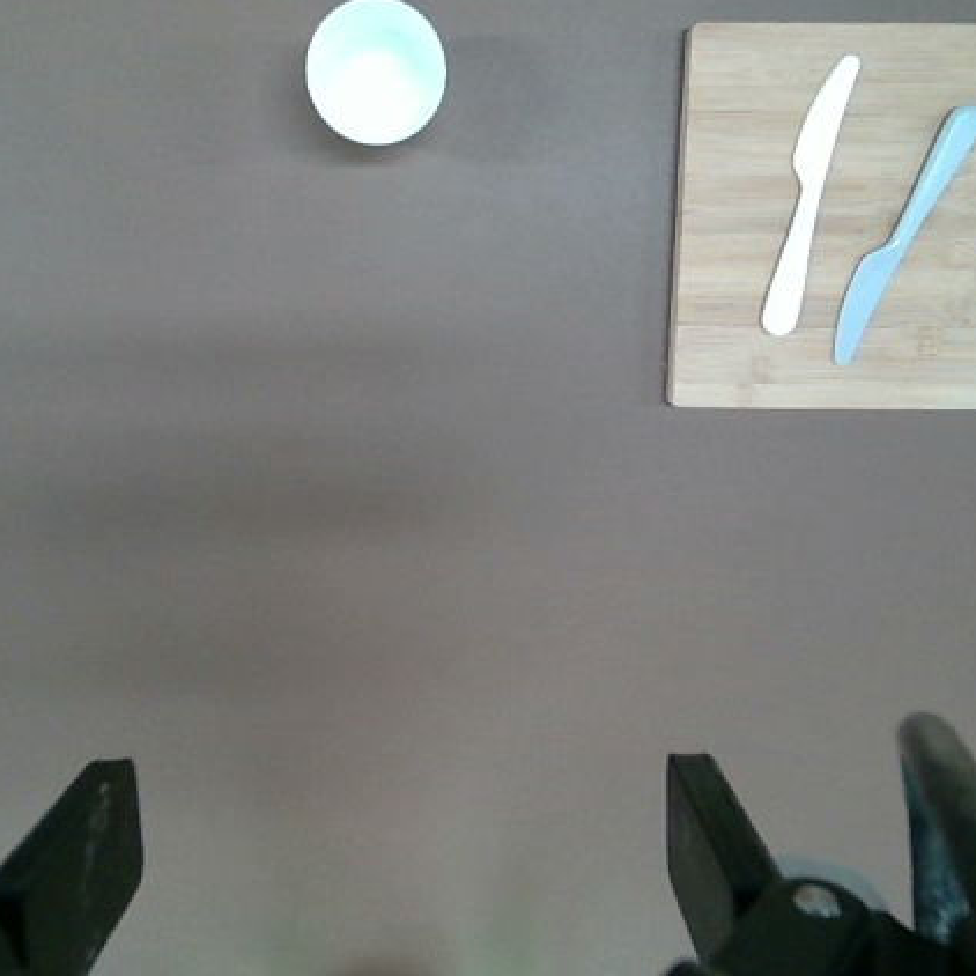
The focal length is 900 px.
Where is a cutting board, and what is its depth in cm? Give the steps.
Location: (967, 334)
Opposite edges: (930, 409), (934, 27)
Size in the image = √((934 − 930)² + (409 − 27)²) = 382 px
Real size ≈ 23.9 cm
Depth = focal length × real size / size in the image = 900 × 23.9 / 382 = 56.3 cm
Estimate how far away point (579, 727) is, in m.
0.661
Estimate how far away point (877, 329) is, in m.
0.584
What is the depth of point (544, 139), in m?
0.571
